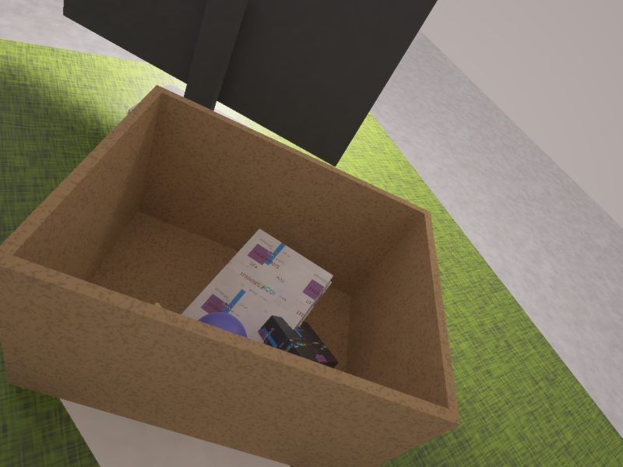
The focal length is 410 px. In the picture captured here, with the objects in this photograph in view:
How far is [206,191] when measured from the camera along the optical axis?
23.40 inches

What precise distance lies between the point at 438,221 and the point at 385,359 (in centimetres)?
57.4

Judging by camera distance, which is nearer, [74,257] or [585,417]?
[74,257]

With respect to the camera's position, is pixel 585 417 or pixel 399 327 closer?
pixel 399 327

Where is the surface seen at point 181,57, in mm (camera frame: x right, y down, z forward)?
(-240, -325, 751)

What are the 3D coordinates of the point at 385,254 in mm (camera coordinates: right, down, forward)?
(116, 32, 636)

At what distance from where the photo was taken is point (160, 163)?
22.45 inches

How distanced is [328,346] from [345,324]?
0.186 ft

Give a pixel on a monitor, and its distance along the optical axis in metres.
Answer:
(269, 57), 0.711 metres

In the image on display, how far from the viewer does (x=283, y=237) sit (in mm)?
640

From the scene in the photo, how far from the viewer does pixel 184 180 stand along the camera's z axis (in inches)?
23.06

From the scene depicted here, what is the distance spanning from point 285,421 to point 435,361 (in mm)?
163

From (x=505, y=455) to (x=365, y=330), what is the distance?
0.31m

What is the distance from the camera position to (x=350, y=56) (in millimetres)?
677

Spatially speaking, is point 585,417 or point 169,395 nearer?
point 169,395

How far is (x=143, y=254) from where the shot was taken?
59.4 cm

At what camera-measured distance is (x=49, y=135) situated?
667mm

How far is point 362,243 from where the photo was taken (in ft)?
2.06
